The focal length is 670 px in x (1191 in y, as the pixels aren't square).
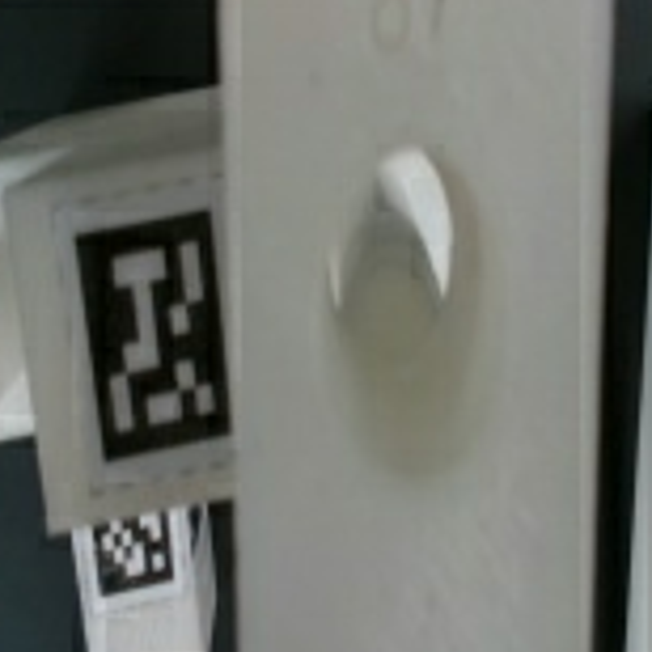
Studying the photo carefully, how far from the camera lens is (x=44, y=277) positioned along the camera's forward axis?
0.106 meters

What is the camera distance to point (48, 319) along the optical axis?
0.351 feet

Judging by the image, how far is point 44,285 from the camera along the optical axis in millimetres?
106

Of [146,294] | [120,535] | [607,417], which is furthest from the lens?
[607,417]

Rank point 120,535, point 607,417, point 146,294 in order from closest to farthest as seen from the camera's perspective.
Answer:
1. point 146,294
2. point 120,535
3. point 607,417

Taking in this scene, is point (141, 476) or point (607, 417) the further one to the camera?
point (607, 417)

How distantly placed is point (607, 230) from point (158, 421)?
0.145 metres

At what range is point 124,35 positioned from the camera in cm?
19.4

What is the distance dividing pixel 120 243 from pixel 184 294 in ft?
0.034

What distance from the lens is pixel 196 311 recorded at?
0.352ft

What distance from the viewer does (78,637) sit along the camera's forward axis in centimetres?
22.0

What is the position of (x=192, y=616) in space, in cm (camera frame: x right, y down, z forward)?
(-3.7, 4.6, 18.6)

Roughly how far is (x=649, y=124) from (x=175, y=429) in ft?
0.501

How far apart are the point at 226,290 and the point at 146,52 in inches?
4.05

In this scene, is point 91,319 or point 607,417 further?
point 607,417

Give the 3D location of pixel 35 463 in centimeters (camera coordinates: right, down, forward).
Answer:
(-9.0, 2.4, 21.2)

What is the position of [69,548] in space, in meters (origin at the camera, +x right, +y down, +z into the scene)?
(-0.082, 0.040, 0.216)

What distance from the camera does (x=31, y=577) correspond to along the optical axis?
217mm

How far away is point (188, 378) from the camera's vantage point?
4.28 inches

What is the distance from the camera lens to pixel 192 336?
10.8 cm

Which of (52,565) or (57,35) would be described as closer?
(57,35)

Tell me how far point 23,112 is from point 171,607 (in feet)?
0.297
